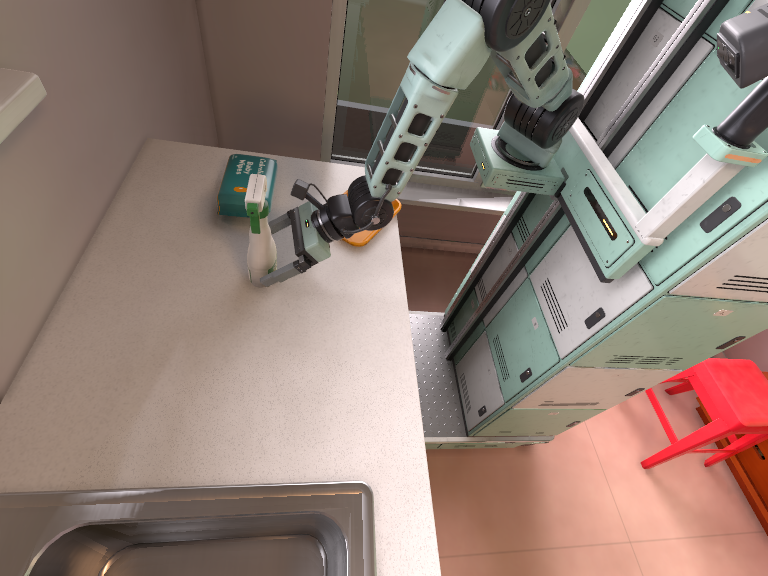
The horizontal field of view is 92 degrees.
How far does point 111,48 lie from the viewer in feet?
2.44

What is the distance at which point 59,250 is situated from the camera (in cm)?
63.1

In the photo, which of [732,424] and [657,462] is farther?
[657,462]

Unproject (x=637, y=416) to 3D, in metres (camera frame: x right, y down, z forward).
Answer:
(1.226, 0.621, 1.801)

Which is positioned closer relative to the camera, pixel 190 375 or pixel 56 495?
pixel 56 495

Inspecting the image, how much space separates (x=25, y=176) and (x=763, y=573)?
2.59 meters

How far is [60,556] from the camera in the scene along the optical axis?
1.563 feet

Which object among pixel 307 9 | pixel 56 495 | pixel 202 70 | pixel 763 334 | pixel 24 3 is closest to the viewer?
pixel 56 495

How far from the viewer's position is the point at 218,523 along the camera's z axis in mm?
526

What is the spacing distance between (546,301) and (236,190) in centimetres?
80.1

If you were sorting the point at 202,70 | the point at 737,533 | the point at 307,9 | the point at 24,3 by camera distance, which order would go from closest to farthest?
the point at 24,3
the point at 307,9
the point at 202,70
the point at 737,533

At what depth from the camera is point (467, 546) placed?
52.44 inches

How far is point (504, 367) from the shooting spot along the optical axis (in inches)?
45.53

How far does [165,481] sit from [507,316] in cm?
96.0

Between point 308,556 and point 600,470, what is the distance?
1473mm

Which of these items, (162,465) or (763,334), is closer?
(162,465)

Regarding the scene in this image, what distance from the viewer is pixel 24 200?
0.55m

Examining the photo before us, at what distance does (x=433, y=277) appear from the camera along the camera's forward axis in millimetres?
2073

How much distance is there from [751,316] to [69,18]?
4.484 ft

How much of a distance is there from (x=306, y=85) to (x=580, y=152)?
3.494 feet

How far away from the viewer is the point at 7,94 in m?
0.44

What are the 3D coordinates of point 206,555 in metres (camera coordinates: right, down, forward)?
(-0.288, 0.434, 0.604)

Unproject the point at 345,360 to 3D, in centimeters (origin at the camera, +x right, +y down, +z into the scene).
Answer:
(-7.0, 13.1, 67.3)
